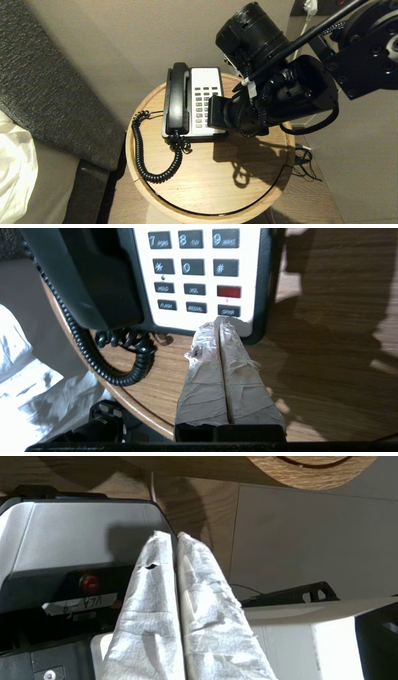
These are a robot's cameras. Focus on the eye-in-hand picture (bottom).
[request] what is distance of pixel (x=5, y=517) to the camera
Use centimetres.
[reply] 52.2 cm
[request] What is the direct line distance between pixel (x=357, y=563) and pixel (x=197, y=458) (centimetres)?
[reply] 92.0 cm
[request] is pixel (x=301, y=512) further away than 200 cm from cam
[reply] no
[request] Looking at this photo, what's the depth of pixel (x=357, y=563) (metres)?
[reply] 1.147 m
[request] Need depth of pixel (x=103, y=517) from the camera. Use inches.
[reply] 25.6 in
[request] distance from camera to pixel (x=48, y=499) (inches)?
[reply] 22.7 in
